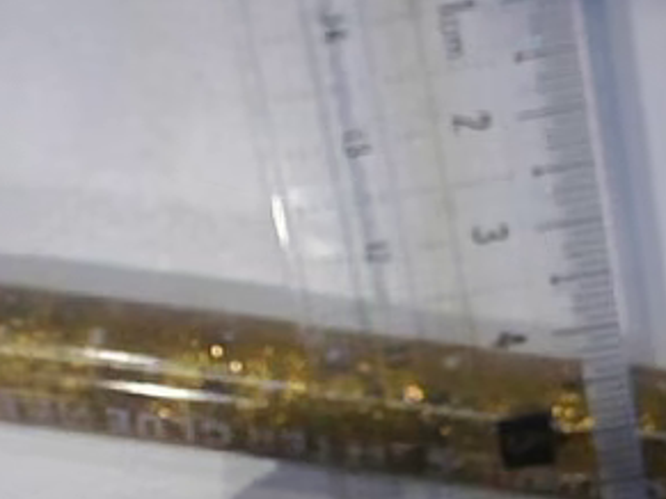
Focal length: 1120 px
Guess how far the spot at (625, 250) is from the lens. (Unit: cm)

11.4 centimetres

Estimate the distance from the camera to the spot at (35, 486). (Unit: cm)

12.9 centimetres

What depth does the camera see the spot at (550, 488) at? (Unit: cm)

10.6 centimetres

Give me the range from the camera to the spot at (330, 317). (Unit: cm)

11.4 centimetres

Please tell me the depth of the spot at (614, 83) as seen from the camera. (Unit: cm)

11.2 centimetres

